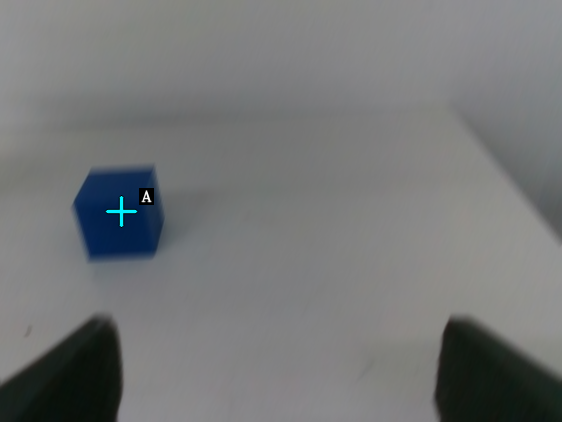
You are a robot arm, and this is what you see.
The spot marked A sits 0.38 meters from the camera.
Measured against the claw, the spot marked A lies left.
